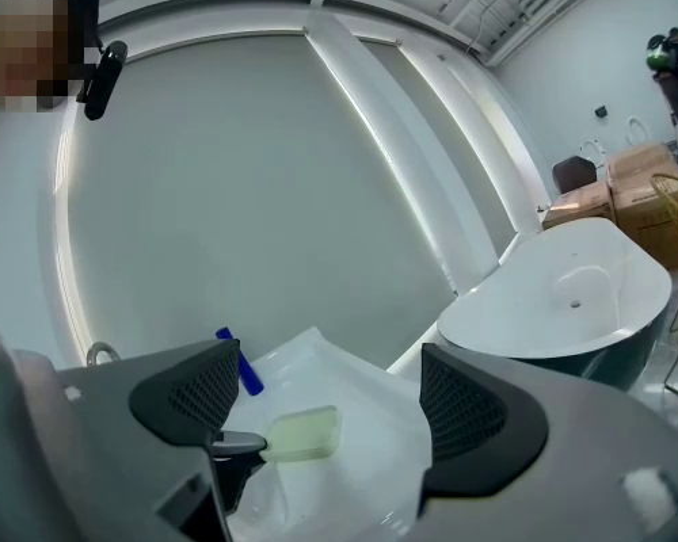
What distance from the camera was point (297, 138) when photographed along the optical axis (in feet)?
2.715

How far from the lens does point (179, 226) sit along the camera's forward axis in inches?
23.69

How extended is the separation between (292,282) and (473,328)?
1.988 feet

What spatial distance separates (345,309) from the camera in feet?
2.708

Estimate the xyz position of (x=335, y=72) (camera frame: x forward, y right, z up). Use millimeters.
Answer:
(976, -8, 1284)

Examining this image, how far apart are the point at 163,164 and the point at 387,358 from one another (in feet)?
4.077

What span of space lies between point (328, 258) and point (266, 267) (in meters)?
0.250

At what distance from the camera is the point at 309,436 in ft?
0.857

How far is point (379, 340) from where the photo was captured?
87.1 centimetres

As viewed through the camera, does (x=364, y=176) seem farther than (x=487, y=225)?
No

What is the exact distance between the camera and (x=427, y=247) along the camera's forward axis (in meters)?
1.057

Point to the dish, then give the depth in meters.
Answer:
(300, 434), 0.275 meters

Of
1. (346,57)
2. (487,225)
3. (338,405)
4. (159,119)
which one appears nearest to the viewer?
(338,405)

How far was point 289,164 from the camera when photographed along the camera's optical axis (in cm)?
79.8

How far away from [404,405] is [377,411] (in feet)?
0.130

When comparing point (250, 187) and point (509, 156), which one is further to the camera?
point (509, 156)

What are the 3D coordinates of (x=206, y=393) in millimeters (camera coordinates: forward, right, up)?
(65, -49, -48)

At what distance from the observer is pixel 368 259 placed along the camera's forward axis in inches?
35.24
